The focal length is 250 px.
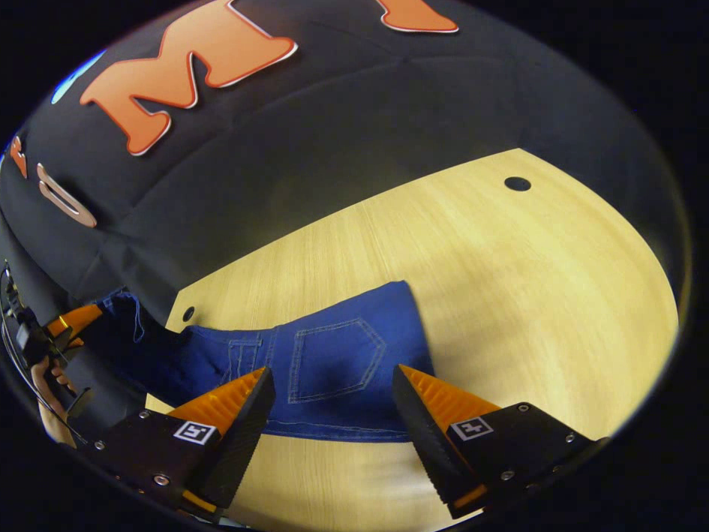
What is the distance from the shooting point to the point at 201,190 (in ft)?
1.204

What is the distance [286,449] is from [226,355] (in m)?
0.206

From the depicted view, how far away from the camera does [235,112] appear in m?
0.267

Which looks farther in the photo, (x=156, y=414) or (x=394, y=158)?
(x=394, y=158)

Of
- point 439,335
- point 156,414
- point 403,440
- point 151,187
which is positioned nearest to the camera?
point 156,414

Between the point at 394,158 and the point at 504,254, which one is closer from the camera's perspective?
the point at 504,254

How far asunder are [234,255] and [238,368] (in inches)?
12.77

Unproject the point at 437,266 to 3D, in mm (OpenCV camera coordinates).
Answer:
(110, 0, 303)

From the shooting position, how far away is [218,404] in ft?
0.284

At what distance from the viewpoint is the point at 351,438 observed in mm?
178

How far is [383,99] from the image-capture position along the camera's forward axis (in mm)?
308

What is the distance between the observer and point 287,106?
288 mm

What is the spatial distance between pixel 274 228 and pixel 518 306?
1.548 ft

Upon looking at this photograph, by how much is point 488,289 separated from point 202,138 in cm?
48.4

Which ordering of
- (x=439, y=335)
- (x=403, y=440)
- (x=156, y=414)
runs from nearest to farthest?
(x=156, y=414) < (x=403, y=440) < (x=439, y=335)

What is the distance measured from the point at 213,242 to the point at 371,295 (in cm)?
39.6

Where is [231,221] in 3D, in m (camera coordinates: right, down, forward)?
(-0.254, -0.107, 0.447)

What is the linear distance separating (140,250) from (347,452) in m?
0.640

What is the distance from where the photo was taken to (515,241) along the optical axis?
27.7 cm

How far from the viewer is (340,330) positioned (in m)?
0.284

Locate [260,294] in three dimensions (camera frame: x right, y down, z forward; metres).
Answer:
(-0.165, 0.057, 0.401)

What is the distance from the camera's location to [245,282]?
1.475 ft
